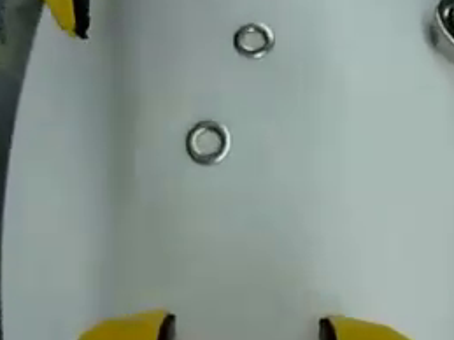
Prompt: I'm about to grab the small washer near (209, 139). How wide is it, in m?
Response: 0.019

Prompt: camera to the small washer near (209, 139) distance pls
Answer in m.
Response: 0.159

